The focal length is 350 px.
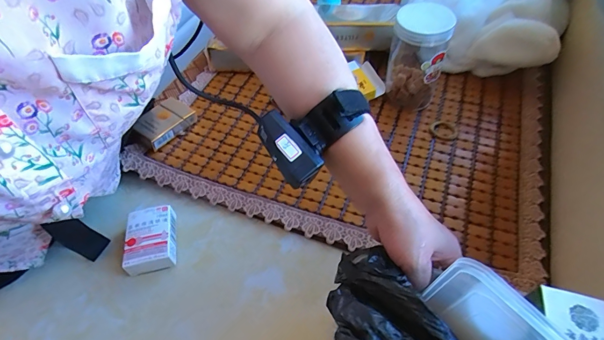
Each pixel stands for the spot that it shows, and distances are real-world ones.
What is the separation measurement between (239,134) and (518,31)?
1.544 ft

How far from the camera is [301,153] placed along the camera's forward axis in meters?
0.31

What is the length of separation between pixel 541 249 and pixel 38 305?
2.047 ft

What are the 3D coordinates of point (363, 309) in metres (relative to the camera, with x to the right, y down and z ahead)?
(0.046, 0.103, 0.259)

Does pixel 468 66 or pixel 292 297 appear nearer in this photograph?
pixel 292 297

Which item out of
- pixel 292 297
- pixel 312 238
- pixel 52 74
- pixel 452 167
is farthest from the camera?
pixel 452 167

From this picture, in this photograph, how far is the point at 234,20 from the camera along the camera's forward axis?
0.29 metres

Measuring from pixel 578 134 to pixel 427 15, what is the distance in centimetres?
30.0

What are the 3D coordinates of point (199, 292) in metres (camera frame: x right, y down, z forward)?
(-0.125, 0.149, 0.427)

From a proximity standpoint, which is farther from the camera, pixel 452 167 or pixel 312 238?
pixel 452 167

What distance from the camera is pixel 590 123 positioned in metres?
0.49

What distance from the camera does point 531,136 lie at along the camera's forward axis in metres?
0.55

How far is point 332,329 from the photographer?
14.97 inches

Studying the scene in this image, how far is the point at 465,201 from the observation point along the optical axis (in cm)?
47.7

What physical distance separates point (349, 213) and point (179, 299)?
239mm

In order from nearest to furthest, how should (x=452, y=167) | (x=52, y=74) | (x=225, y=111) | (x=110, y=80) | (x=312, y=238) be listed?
(x=52, y=74) < (x=110, y=80) < (x=312, y=238) < (x=452, y=167) < (x=225, y=111)

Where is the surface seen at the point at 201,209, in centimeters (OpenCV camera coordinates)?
(-14.4, 5.7, 50.0)

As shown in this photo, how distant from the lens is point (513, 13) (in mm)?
578

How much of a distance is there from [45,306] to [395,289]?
16.61 inches

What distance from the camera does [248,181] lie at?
1.672ft

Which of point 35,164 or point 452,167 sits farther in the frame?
point 452,167

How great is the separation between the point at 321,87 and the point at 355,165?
7.4cm

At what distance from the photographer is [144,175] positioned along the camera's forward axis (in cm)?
51.9
